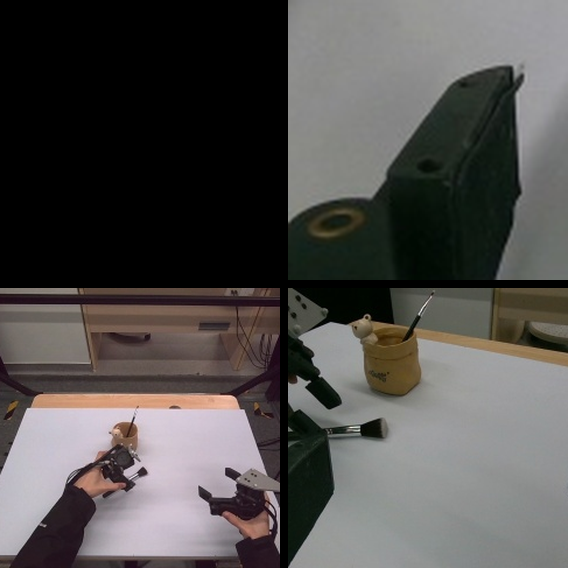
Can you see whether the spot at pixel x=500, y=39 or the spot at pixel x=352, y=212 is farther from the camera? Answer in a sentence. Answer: Between the spot at pixel x=500, y=39 and the spot at pixel x=352, y=212, the one lying at greater depth is the spot at pixel x=500, y=39.
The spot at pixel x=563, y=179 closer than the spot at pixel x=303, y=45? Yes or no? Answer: yes
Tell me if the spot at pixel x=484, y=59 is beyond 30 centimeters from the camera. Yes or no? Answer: no
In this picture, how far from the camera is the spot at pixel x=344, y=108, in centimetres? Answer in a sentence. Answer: From the viewpoint of this photo, the spot at pixel x=344, y=108 is 14.7 centimeters away.
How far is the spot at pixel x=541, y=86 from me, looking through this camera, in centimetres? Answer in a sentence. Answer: The depth at the spot at pixel x=541, y=86 is 13.1 centimeters.
